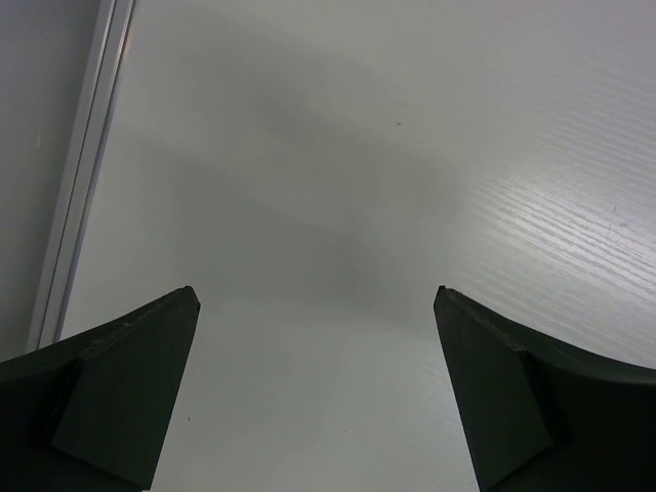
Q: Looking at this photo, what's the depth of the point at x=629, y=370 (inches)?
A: 2.8
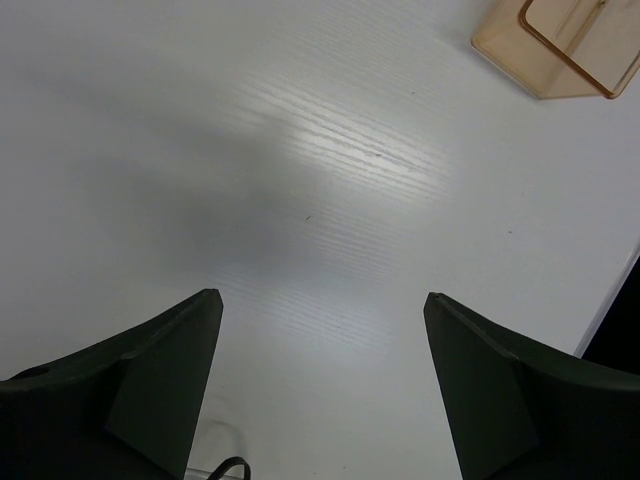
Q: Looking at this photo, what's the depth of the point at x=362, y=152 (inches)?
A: 11.0
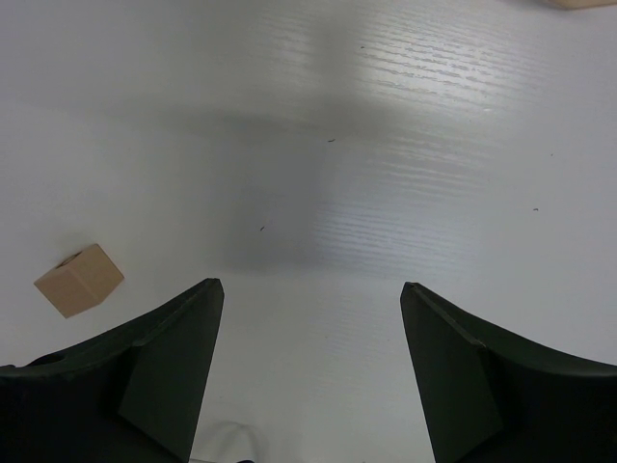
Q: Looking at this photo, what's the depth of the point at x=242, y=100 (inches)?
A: 7.9
